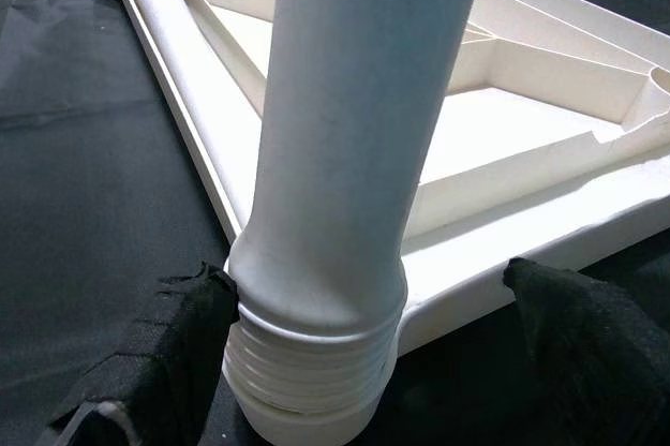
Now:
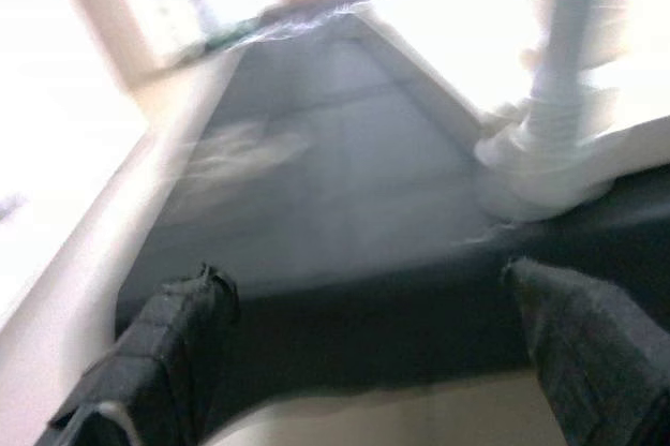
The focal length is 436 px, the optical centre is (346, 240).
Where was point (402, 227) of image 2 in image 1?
out of view
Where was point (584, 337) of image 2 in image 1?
on the gripper
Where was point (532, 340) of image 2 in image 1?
on the gripper
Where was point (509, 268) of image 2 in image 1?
on the gripper
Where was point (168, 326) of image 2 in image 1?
on the gripper
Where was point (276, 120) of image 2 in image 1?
out of view
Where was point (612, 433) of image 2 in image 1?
on the gripper
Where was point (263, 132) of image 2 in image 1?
out of view
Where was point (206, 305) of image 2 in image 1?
on the gripper
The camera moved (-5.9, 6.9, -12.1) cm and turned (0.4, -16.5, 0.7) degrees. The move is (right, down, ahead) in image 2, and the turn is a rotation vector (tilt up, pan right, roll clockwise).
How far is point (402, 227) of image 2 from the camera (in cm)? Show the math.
Match in image 1: out of view, so can't triangulate
Estimated depth ≈ 25.7 cm
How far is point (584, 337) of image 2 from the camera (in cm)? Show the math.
Match in image 1: it moves with the camera, so can't triangulate
Estimated depth ≈ 7.4 cm
